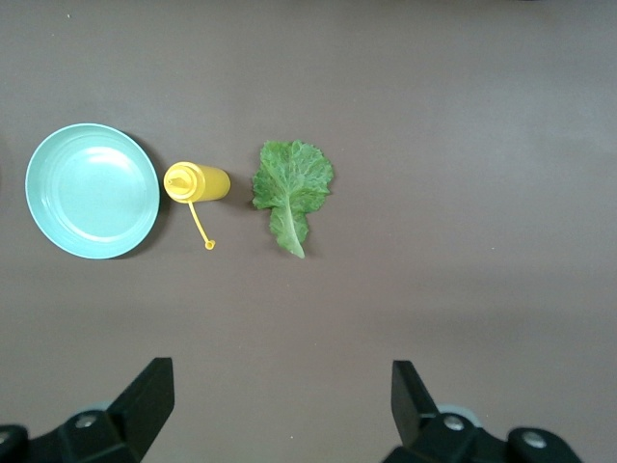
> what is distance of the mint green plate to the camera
56.5 cm
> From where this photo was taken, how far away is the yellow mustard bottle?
42.4 cm
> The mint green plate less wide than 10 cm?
No
